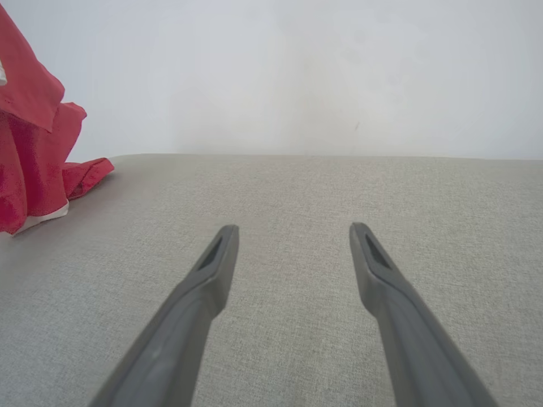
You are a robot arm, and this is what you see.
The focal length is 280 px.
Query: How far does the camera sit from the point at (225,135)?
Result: 72 cm
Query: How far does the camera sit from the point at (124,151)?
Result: 90 cm
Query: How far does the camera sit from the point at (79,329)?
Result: 27 cm
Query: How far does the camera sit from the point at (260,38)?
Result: 56 cm
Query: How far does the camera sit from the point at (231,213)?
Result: 35 cm
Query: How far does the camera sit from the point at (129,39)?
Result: 68 cm
